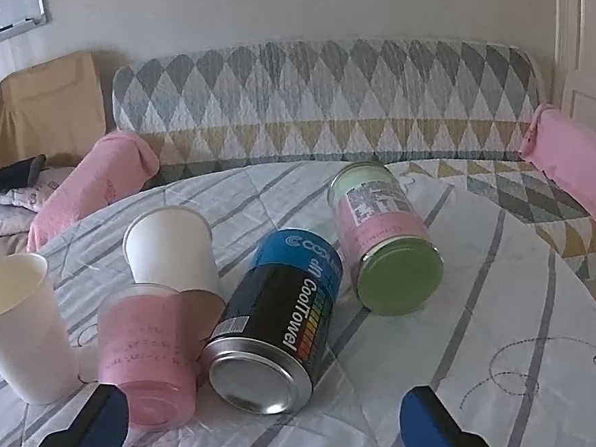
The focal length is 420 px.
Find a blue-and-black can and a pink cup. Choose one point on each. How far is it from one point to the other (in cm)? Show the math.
Blue-and-black can: pixel (268, 346), depth ≈ 20.7 cm
Pink cup: pixel (142, 343), depth ≈ 21.9 cm
Gap across the image ≈ 6.7 cm
Depth gap = 21.9 − 20.7 = 1.2 cm
Straight-line distance = √(gap across the image² + depth gap²) = √(6.7² + 1.2²) = 6.8 cm
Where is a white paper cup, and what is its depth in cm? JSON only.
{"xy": [6, 306], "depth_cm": 22.0}
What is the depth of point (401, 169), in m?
1.295
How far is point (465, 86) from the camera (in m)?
1.245
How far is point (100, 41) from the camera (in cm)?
129.3
